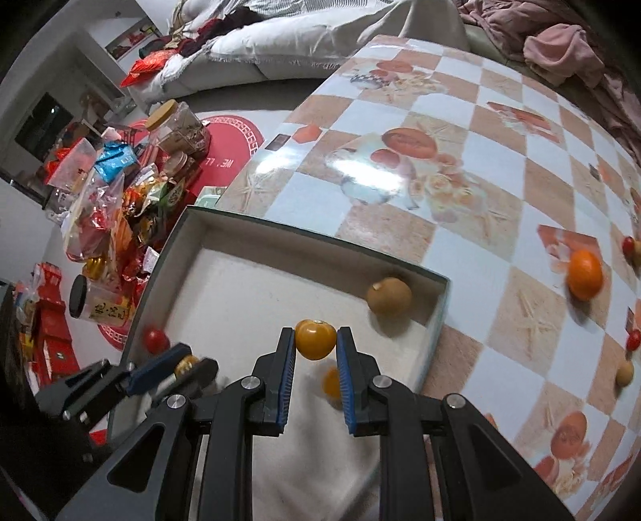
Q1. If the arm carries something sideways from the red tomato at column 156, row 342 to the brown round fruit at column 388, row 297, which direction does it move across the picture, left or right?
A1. Right

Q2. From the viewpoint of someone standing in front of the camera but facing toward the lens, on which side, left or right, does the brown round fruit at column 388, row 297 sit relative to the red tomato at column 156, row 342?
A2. Left

